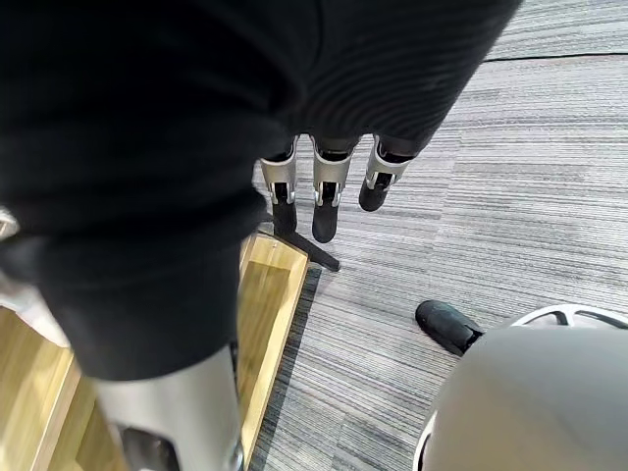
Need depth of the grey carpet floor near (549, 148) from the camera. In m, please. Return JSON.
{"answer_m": 0.528}

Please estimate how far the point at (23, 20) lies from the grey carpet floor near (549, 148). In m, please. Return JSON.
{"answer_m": 0.701}

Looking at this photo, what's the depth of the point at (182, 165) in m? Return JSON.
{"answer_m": 0.043}

